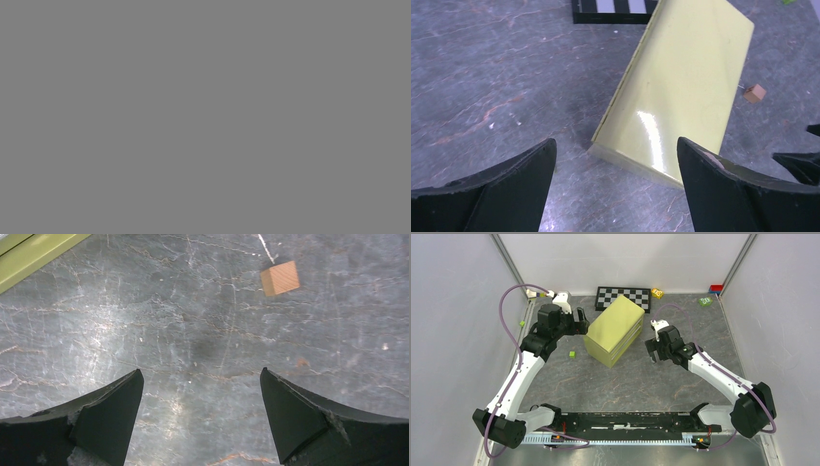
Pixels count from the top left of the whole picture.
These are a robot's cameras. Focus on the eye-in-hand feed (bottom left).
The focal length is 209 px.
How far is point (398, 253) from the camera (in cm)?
27.0
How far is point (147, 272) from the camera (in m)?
0.240
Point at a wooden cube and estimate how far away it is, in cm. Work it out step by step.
Position in the image: (280, 278)
Opposite edges: (276, 265), (283, 292)
Size in the image = √((283 − 276)² + (292 − 265)²) = 28 px
True size ≈ 3.0 cm
Depth = focal length × true size / size in the image = 209 × 3.0 / 28 = 22.4 cm
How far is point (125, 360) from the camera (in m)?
0.254
